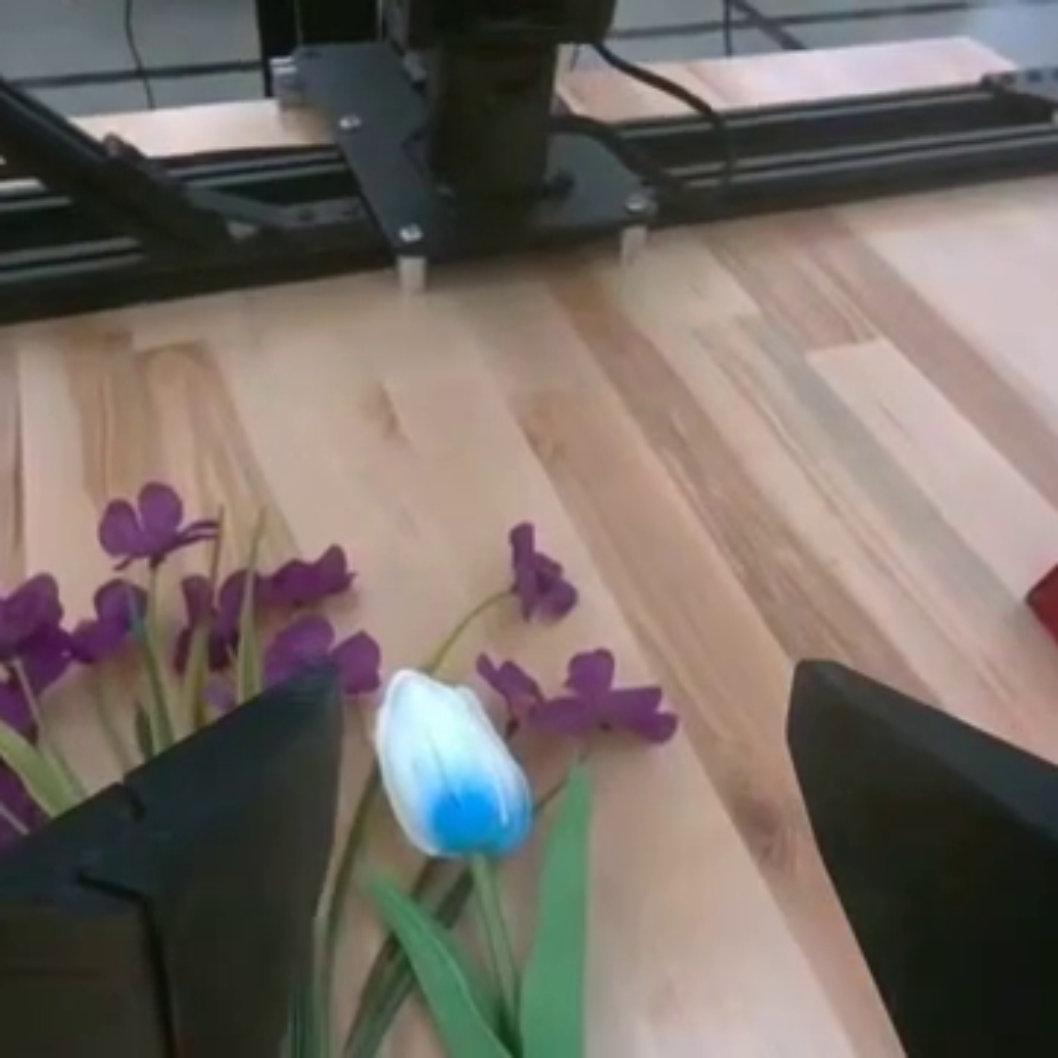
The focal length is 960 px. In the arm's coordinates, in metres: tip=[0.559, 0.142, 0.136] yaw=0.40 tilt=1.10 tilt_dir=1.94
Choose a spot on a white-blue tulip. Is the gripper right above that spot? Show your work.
White-blue tulip: pixel (451, 768)
Going straight down, the gripper lands at: (489, 1034)
Error right in the picture ≈ -0.011 m
Error up in the picture ≈ 0.051 m
Picture right, in the arm's axes = (cos(yaw), sin(yaw)) = (cos(0.40), sin(0.40)) = (0.921, 0.389)
Picture up, in the arm's axes = (-sin(yaw), cos(yaw)) = (-0.389, 0.921)
Move = error right · picture right + error up · picture up = -0.011 · (0.921, 0.389) + 0.051 · (-0.389, 0.921) = (-0.030, 0.043) m
Goal = tip + move = (0.559, 0.142) + (-0.030, 0.043) = (0.529, 0.185) m
Length of the move = √((-0.030)² + 0.043²) = 0.052 m
Lined up (within 0.02 m)? 0.052 ≥ 0.02, so no
